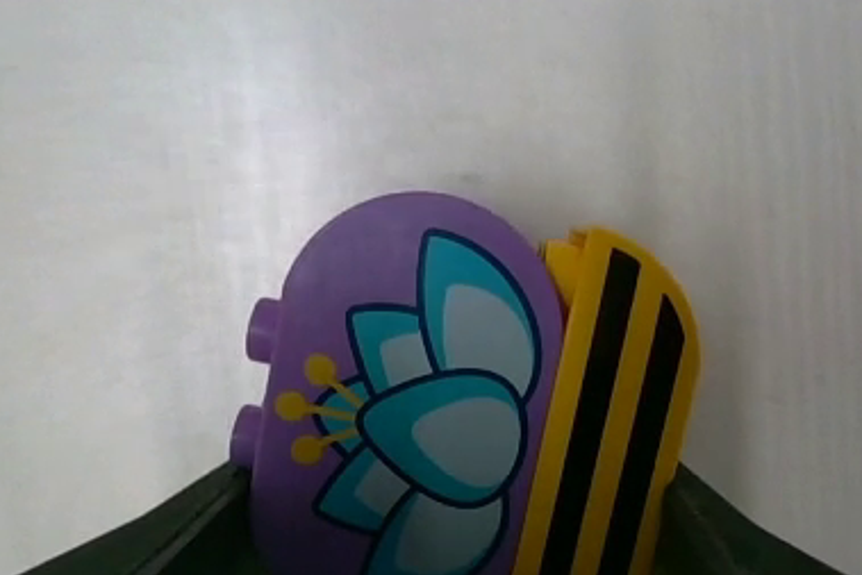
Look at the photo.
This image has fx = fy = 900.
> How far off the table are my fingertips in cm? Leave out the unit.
3.0
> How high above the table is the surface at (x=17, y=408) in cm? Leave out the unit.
0.0
